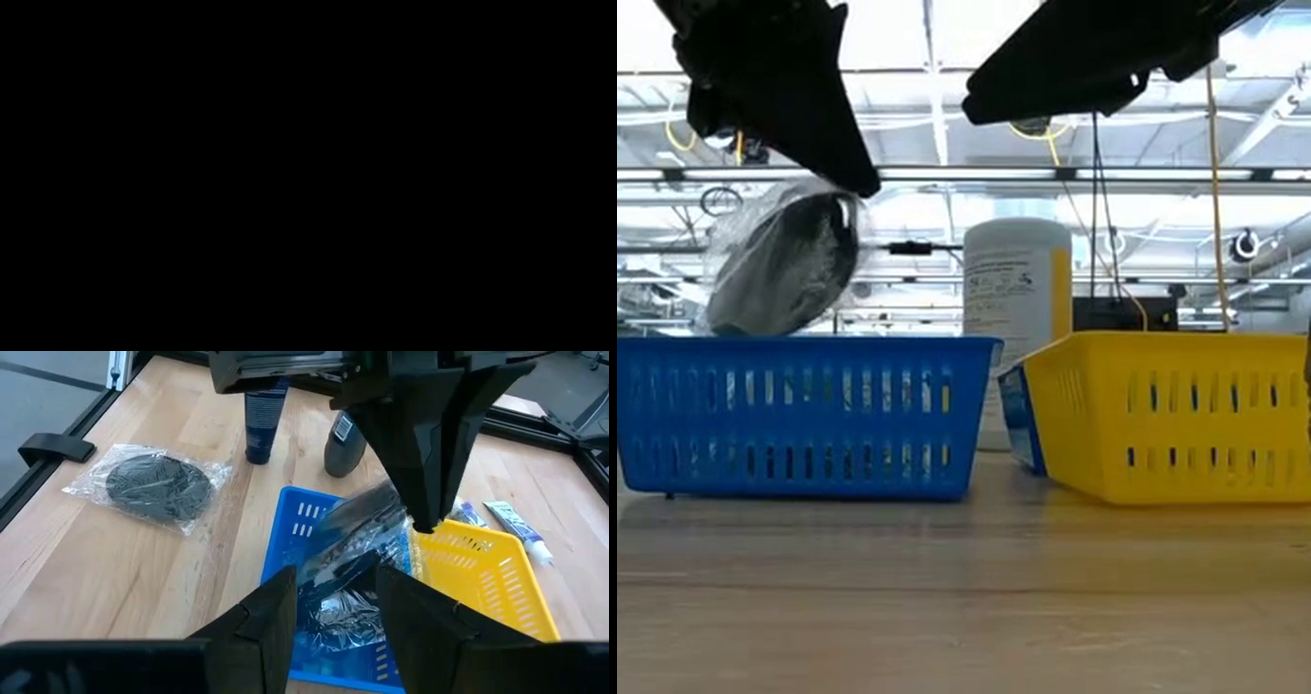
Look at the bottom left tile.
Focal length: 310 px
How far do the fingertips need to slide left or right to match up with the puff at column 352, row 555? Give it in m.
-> 0.017 metres right
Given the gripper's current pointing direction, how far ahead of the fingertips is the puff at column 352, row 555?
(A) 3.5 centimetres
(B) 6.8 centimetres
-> B
